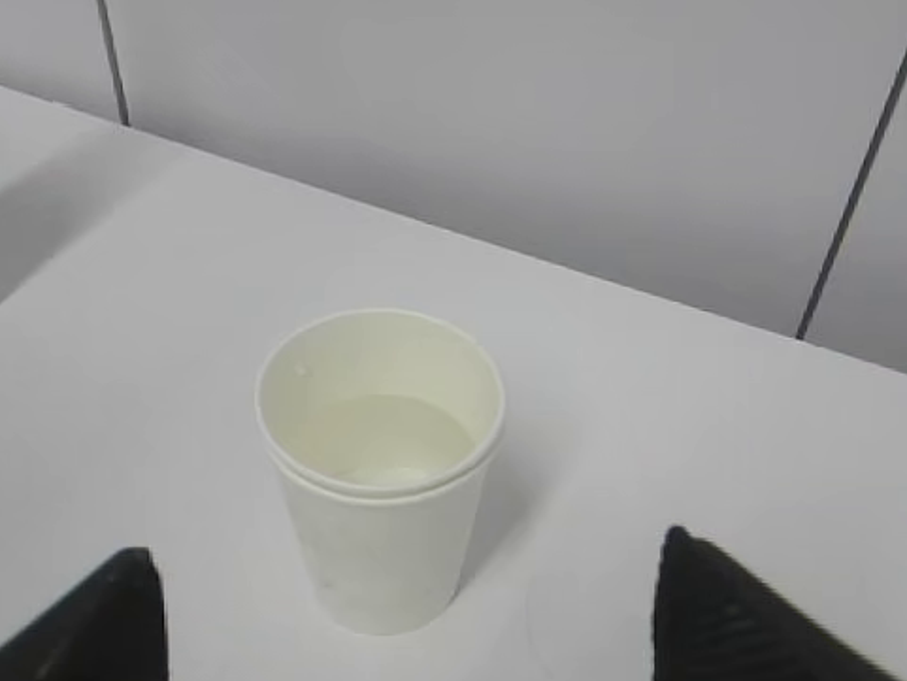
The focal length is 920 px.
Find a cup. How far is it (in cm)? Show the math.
Location: (379, 400)
Endpoints: (350, 312), (446, 604)
Size in pixels = √((446 - 350)² + (604 - 312)²) = 307 px
Real size ≈ 10.2 cm
Distance = focal length × real size / size in pixels = 920 × 10.2 / 307 = 30.6 cm
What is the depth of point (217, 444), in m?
0.374
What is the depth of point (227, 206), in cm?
49.8
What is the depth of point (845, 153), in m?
0.386
